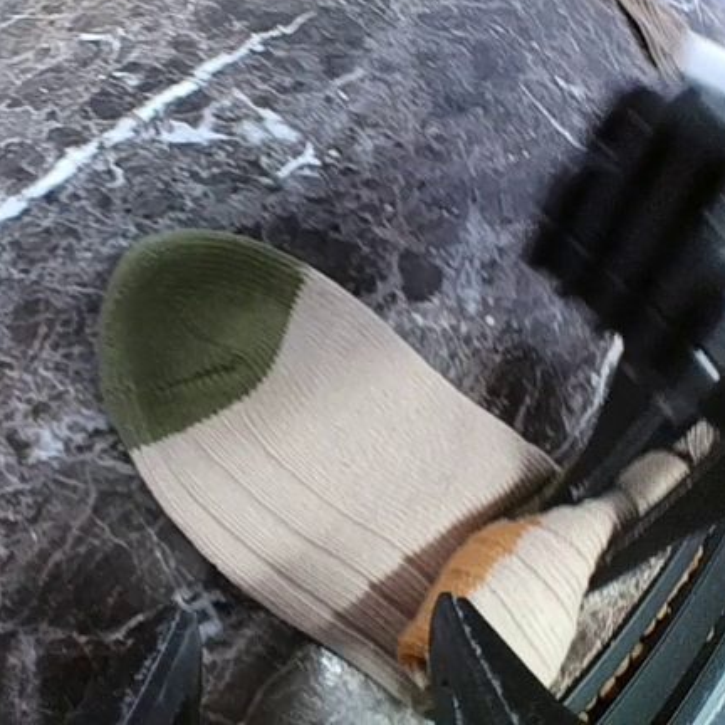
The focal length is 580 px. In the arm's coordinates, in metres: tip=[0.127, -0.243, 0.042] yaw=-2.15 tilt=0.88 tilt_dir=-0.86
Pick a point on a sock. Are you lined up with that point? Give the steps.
Sock: pixel (314, 457)
Going straight down, the gripper lands at: (271, 615)
Offset right in the image: about 0.010 m
Offset up in the image: about 0.038 m
Image right, in the arm's axes = (cos(yaw), sin(yaw)) = (cos(-2.15), sin(-2.15)) = (-0.547, -0.837)
Image up, in the arm's axes = (-sin(yaw), cos(yaw)) = (0.837, -0.547)
Move = offset right * image right + offset up * image up = 0.010 * (-0.547, -0.837) + 0.038 * (0.837, -0.547) = (0.026, -0.029) m
New position = tip + move = (0.127, -0.243) + (0.026, -0.029) = (0.153, -0.272) m
Length of the move = sqrt(0.026^2 + (-0.029)^2) = 0.039 m
Lined up (within 0.02 m)? 0.039 >= 0.02, so no
